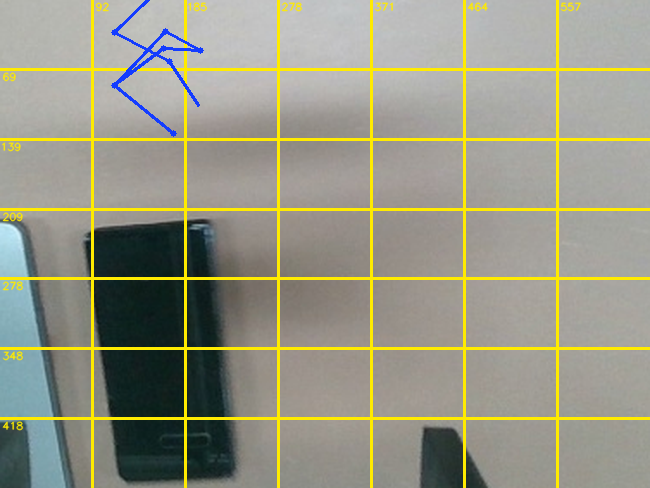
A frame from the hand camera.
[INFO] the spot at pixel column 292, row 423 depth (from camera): 0.406 meters
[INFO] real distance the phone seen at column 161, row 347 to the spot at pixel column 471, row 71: 0.229 meters
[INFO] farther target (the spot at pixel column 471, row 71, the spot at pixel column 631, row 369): The spot at pixel column 631, row 369
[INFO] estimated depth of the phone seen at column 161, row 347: 0.381 meters
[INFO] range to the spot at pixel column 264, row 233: 0.373 meters
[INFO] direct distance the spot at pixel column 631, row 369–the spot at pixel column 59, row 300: 0.335 meters
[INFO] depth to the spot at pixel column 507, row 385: 0.406 meters
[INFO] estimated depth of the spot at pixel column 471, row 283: 0.387 meters
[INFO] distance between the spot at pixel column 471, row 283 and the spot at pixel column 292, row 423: 0.134 meters
